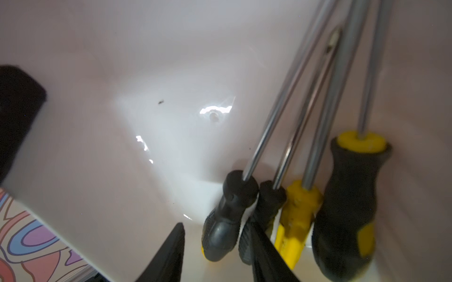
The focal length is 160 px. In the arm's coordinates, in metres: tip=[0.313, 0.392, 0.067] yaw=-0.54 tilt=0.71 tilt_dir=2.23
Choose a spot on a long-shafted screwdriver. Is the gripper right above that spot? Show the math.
Long-shafted screwdriver: at (342, 233)
Where the gripper would land: (238, 214)
Gap right in the image ≈ 0.056 m
Gap up in the image ≈ 0.011 m, ignoring height (the point only appears below the landing spot because of the viewpoint)
Image right, in the arm's axes = (cos(yaw), sin(yaw)) = (cos(-0.54), sin(-0.54)) = (0.858, -0.514)
Image up, in the arm's axes = (-sin(yaw), cos(yaw)) = (0.514, 0.858)
Move = gap right * image right + gap up * image up = 0.056 * (0.858, -0.514) + 0.011 * (0.514, 0.858) = (0.054, -0.019) m
Target = tip + move = (0.313, 0.392) + (0.054, -0.019) = (0.367, 0.373) m
Length of the move = sqrt(0.054^2 + (-0.019)^2) = 0.057 m
Lined up (within 0.02 m)? 0.057 >= 0.02, so no
